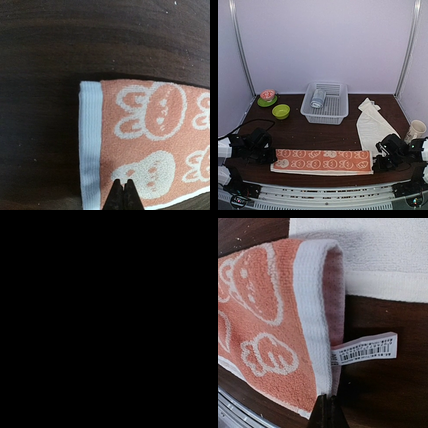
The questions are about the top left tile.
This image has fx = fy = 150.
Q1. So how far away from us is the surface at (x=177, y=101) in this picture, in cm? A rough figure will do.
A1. 11 centimeters

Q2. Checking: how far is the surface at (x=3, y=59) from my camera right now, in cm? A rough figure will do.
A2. 9 centimeters

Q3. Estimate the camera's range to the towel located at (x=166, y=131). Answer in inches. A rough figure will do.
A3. 5 inches

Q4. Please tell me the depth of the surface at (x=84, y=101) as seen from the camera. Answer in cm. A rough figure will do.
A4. 10 centimeters

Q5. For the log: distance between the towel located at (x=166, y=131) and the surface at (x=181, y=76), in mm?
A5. 54 millimeters

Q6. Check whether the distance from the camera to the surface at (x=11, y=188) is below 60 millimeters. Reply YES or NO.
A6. NO

